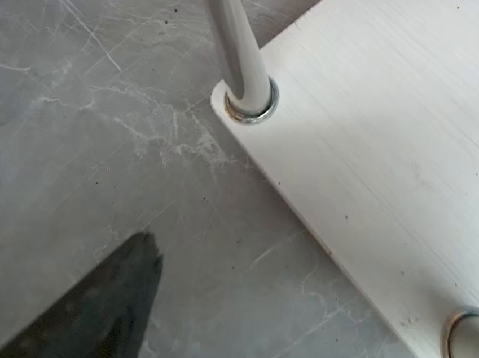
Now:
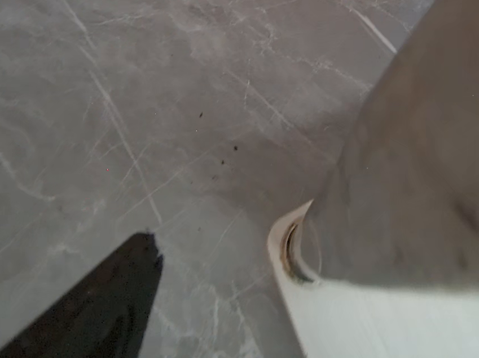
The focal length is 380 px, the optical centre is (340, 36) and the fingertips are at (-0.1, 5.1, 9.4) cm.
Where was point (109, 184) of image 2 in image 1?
[73, 52]
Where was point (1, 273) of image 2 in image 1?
out of view
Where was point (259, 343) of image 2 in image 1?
[213, 135]
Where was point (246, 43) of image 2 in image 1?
out of view
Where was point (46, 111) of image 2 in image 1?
[11, 12]
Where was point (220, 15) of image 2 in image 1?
out of view
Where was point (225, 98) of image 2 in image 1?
out of view
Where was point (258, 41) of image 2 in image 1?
out of view
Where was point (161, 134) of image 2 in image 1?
[110, 12]
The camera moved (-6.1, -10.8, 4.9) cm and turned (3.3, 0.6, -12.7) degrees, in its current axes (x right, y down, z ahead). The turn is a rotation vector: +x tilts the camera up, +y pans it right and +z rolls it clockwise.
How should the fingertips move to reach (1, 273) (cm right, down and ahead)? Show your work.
In image 1: out of view, so can't triangulate
Depth ≈ 21.4 cm
Right of the camera ≈ -19.1 cm
Down from the camera ≈ 12.6 cm
From the fingertips = (right, down, depth) − fingertips = (-19.1, 12.6, 21.4) − (-0.1, 5.1, 9.4) = (-19.0, 7.5, 12.0) cm
Between the fingers? no
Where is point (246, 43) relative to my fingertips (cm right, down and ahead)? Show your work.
In image 1: out of view, so can't triangulate
Depth ≈ 32.0 cm
Right of the camera = (x − centre x) × depth / focal length = (246 − 340) × 32.0 / 380 = -7.9 cm
Down from the camera = (y − centre y) × depth / focal length = (43 − 36) × 32.0 / 380 = 0.6 cm
From the fingertips = (right, down, depth) − fingertips = (-7.9, 0.6, 32.0) − (-0.1, 5.1, 9.4) = (-7.8, -4.5, 22.6) cm
Between the fingers? no
